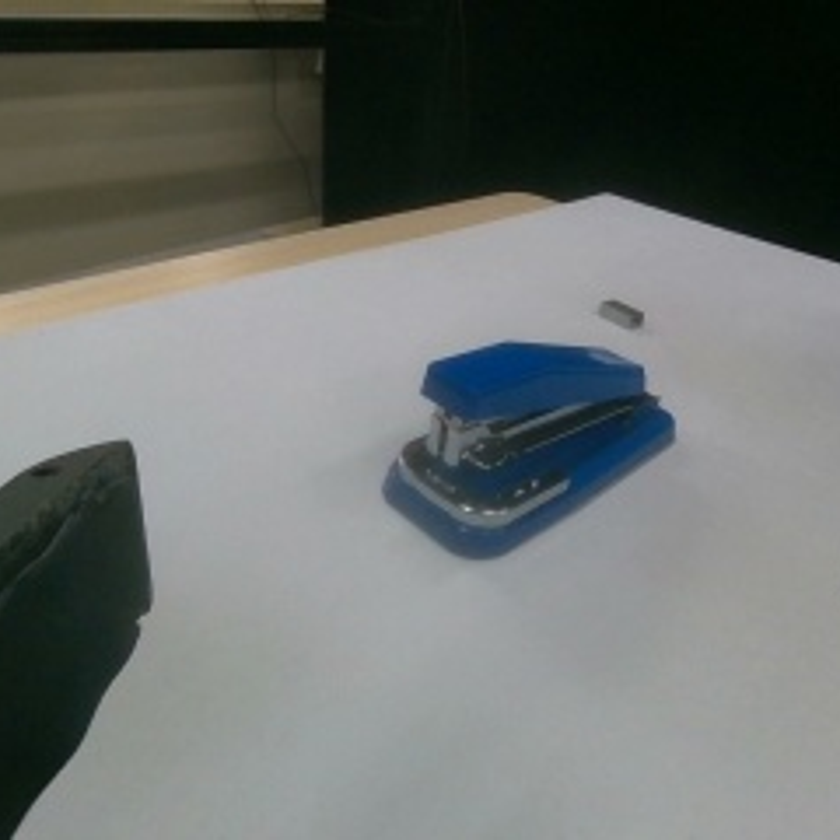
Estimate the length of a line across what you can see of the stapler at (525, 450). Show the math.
Physical size ≈ 7.2 cm
Opposite edges: (462, 355), (567, 513)
Size in the image = √((567 − 462)² + (513 − 355)²) = 190 px
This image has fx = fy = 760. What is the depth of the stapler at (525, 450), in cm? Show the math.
Distance from the camera = focal length × physical size / size in the image = 760 × 7.2 / 190 = 28.8 cm
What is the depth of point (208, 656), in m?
0.220
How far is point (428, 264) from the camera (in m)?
0.506
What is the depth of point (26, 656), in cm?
6.6
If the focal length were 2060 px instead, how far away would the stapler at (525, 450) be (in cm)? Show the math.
Distance from the camera = focal length × physical size / size in the image = 2060 × 7.2 / 190 = 78.1 cm
